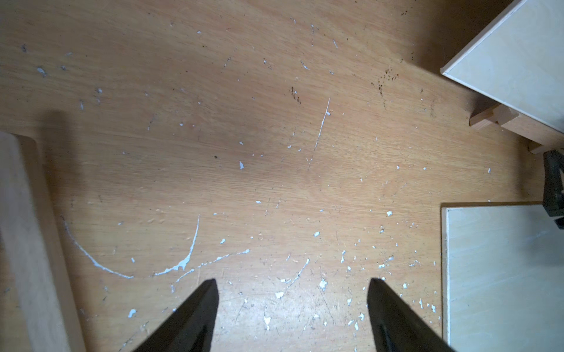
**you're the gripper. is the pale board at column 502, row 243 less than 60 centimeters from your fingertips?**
yes

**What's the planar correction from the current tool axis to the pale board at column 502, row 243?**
right 34.1 centimeters, down 14.1 centimeters

